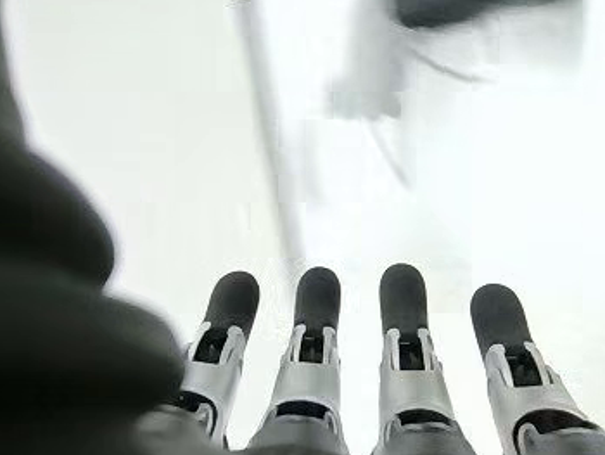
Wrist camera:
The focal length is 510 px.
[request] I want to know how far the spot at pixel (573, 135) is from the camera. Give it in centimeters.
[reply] It's 52.3 centimeters away.
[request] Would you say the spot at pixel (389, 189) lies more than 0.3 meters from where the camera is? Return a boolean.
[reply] true
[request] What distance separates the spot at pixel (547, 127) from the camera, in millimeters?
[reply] Roughly 529 millimeters from the viewpoint.
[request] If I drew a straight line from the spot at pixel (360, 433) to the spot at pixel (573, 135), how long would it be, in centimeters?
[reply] Estimated: 43.3 centimeters.
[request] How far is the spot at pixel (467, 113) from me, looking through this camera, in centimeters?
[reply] The spot at pixel (467, 113) sits about 54.7 centimeters away.
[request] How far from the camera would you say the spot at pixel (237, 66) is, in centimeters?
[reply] About 57.7 centimeters.
